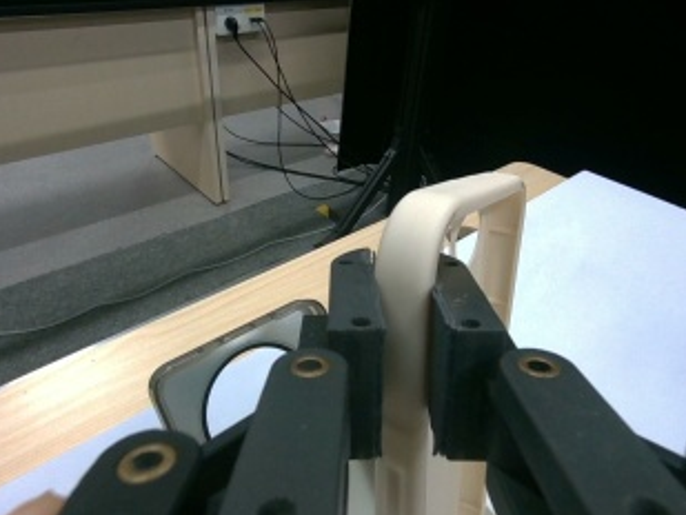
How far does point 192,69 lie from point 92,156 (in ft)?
2.703

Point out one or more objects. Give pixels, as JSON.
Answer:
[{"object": "case", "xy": [454, 203]}]

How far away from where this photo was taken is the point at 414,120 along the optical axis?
1498 millimetres

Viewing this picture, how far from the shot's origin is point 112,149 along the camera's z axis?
6.922 ft

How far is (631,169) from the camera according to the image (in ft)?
3.562

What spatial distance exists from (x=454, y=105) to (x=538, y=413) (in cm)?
148.7

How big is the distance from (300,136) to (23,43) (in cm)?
118.4

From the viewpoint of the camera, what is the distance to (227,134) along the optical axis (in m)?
2.292

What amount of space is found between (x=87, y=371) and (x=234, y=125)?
7.055 feet

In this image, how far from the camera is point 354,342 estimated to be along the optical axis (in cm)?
7.7

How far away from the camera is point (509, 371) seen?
0.069 metres

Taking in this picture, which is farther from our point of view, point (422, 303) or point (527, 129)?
point (527, 129)

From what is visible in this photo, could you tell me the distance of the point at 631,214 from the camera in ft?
1.862

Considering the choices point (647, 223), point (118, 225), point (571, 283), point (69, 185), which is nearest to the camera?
point (571, 283)

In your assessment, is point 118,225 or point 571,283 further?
point 118,225

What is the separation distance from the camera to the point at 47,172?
1922 millimetres

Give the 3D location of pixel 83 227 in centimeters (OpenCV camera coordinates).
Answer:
(-87.5, -10.1, 163.8)

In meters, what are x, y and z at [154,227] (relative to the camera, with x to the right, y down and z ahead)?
(-0.645, -0.103, 1.662)
